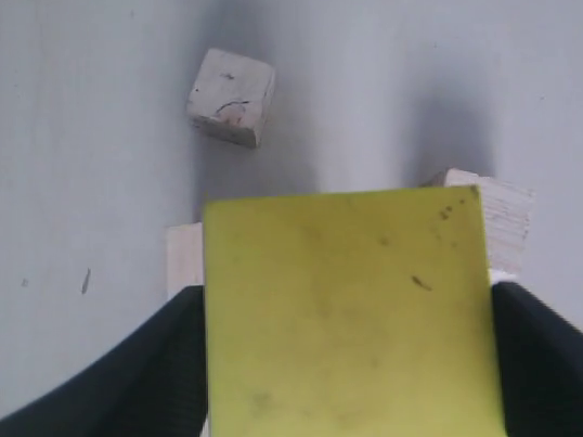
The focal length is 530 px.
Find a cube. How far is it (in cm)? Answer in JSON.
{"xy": [232, 92], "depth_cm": 29.6}
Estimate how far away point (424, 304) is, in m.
0.102
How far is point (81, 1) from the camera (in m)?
0.336
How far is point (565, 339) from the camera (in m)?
0.087
